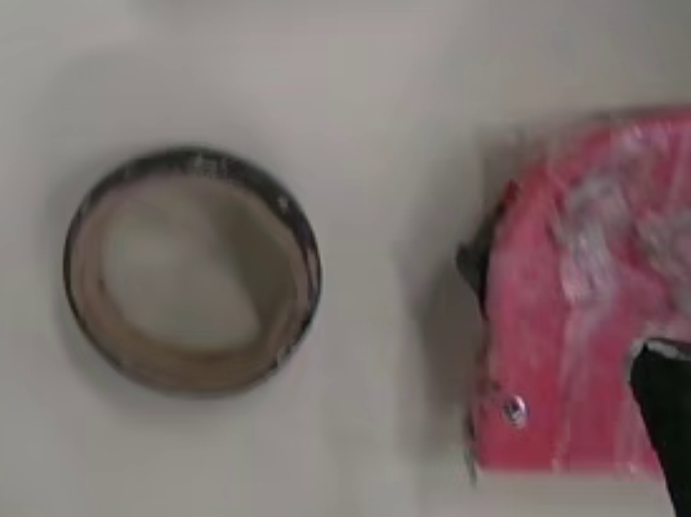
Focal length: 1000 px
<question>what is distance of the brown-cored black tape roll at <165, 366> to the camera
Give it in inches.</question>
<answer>It's about 6.6 in away.</answer>
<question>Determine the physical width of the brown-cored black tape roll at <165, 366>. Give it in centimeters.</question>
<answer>4.1 cm, roughly.</answer>
